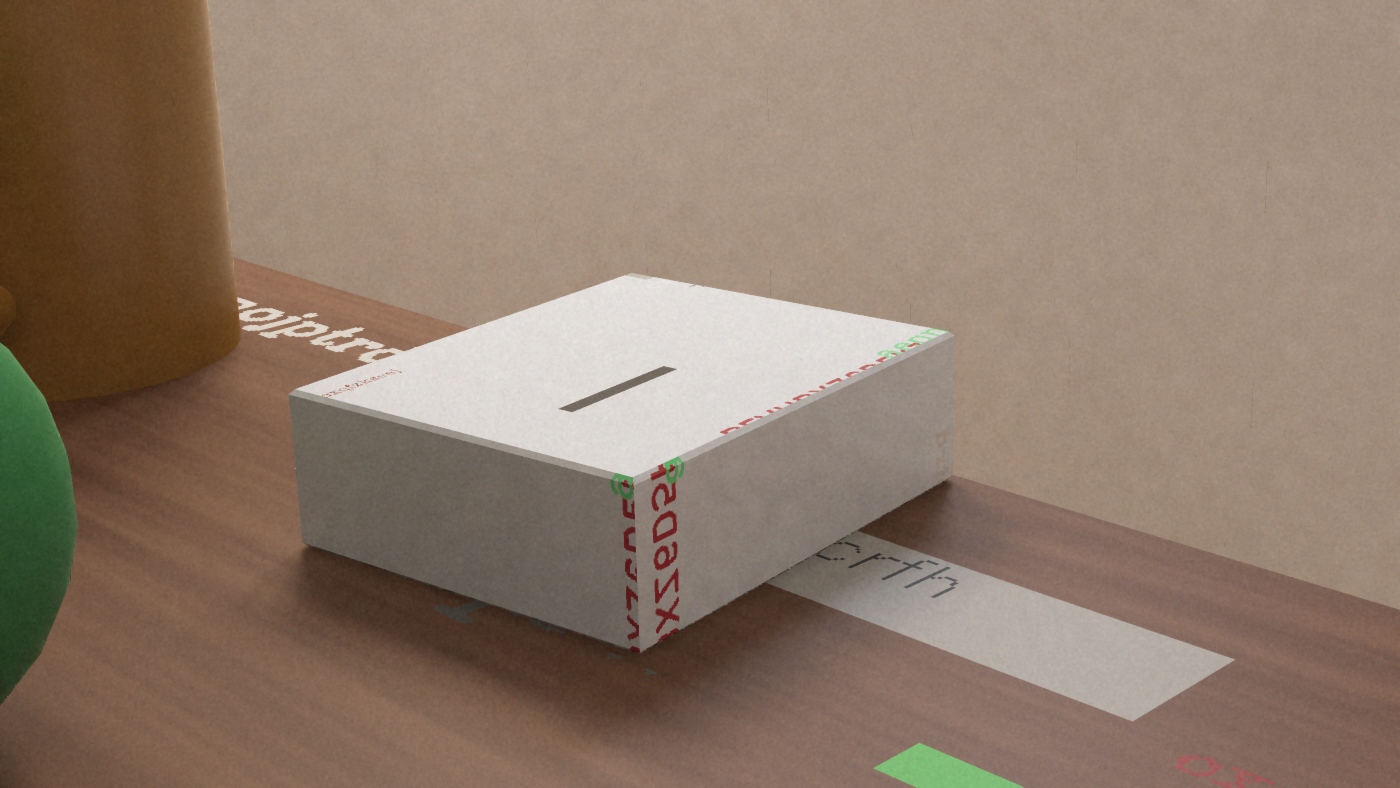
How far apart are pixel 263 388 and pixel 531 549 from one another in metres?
0.132

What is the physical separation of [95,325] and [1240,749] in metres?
0.245

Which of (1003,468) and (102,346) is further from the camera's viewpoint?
(1003,468)

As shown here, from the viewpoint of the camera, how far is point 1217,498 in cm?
62.0

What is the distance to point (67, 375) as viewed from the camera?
404 millimetres

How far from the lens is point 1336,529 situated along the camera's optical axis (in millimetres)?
593

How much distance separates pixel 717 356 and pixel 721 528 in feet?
0.140

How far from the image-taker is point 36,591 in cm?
24.8

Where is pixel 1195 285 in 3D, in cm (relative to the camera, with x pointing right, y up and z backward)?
(14.8, 3.2, -60.8)

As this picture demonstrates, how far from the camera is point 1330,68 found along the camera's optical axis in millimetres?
560

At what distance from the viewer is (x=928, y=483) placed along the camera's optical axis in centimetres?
34.6

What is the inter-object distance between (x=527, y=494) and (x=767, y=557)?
0.040 m

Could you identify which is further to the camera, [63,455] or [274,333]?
[274,333]

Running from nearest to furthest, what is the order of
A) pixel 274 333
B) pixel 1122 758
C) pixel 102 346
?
pixel 1122 758 → pixel 102 346 → pixel 274 333

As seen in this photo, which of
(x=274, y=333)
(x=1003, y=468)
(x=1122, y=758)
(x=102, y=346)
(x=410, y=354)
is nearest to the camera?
(x=1122, y=758)

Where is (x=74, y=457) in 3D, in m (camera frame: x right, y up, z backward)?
(-0.115, -0.012, -0.374)

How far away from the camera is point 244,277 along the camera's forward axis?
0.493m

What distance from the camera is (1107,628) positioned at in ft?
0.965

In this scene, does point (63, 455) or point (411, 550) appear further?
point (411, 550)

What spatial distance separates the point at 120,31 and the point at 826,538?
17.5 centimetres

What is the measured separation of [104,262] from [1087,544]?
0.661ft

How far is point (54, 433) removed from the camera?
257 millimetres

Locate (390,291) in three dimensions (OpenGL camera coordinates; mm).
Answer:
(-139, 46, -913)
